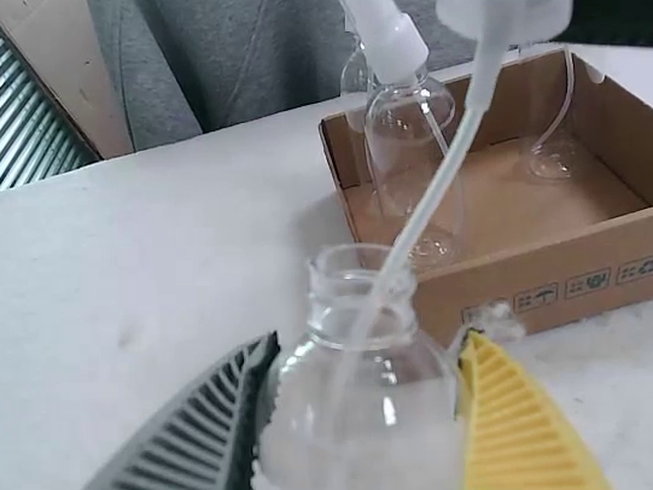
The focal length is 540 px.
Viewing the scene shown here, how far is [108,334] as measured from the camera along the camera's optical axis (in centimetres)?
30.6

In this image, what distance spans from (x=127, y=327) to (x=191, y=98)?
28.3 cm

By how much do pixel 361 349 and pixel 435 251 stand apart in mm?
176

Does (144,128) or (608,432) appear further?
(144,128)

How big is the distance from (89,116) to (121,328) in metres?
0.813

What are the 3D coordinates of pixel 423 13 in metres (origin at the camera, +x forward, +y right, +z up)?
(0.428, 0.075, 0.181)

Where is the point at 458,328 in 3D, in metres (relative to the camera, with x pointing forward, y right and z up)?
(0.235, 0.057, -0.036)

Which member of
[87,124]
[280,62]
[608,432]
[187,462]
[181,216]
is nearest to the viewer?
[187,462]

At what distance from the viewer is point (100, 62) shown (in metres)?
0.938

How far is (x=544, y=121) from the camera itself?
333 millimetres

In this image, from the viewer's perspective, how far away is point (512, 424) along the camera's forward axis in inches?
3.89

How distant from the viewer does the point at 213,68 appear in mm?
492

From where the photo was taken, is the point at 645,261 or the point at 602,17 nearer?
the point at 602,17

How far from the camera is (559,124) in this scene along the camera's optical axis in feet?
1.089

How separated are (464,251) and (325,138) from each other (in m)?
0.104

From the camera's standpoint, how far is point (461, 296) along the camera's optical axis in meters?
0.222

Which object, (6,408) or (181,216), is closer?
(6,408)

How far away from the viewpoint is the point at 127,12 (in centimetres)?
45.4

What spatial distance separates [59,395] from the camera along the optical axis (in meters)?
0.281

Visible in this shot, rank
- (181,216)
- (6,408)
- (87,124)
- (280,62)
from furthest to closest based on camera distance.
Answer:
(87,124) → (280,62) → (181,216) → (6,408)

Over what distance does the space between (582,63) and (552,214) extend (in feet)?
0.282

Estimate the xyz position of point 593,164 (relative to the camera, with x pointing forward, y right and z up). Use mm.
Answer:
(316, 155, 47)

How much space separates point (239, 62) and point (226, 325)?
0.282m
